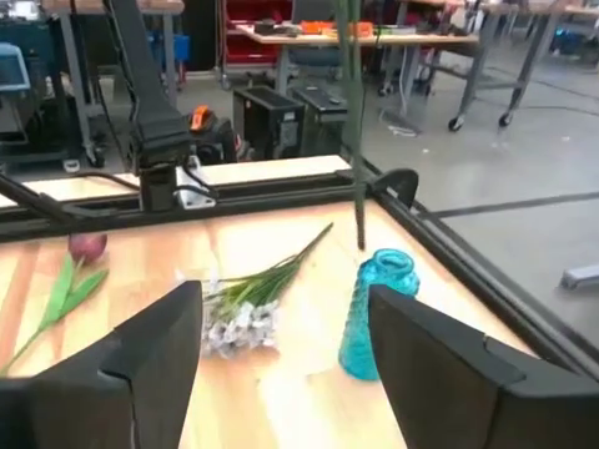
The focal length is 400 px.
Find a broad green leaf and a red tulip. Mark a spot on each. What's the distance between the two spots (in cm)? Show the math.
Broad green leaf: at (63, 286), depth ≈ 47.7 cm
Red tulip: at (87, 243), depth ≈ 52.2 cm
Gap across the image ≈ 5.0 cm
Depth gap = 52.2 - 47.7 = 4.5 cm
Distance = sqrt(gap across the image^2 + depth gap^2) = sqrt(5.0^2 + 4.5^2) = 6.7 cm
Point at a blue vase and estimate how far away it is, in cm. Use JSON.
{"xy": [387, 270], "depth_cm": 34.7}
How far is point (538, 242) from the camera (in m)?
2.082
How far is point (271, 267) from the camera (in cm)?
51.9
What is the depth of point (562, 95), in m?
4.342
